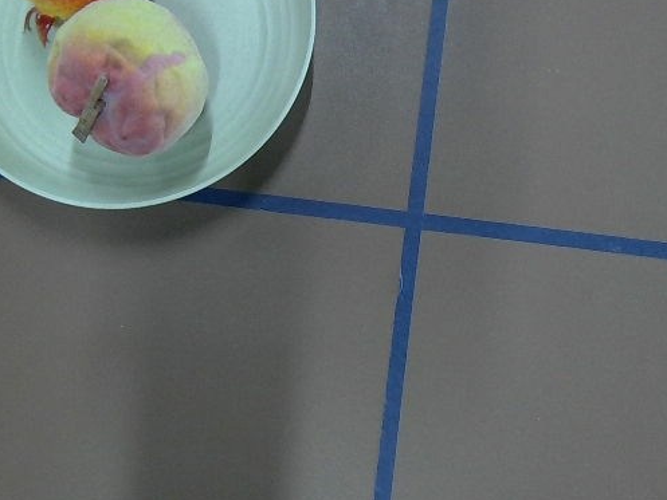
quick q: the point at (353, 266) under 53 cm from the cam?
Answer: Yes.
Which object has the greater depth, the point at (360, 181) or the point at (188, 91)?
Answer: The point at (360, 181).
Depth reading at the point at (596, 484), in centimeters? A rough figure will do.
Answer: 38 cm.
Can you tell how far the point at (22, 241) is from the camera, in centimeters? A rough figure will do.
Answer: 39 cm.
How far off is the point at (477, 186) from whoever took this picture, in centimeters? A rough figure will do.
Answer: 39 cm.
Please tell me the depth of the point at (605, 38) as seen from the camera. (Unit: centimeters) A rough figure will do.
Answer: 40 cm.
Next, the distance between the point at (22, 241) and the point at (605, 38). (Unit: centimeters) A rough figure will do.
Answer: 39 cm.
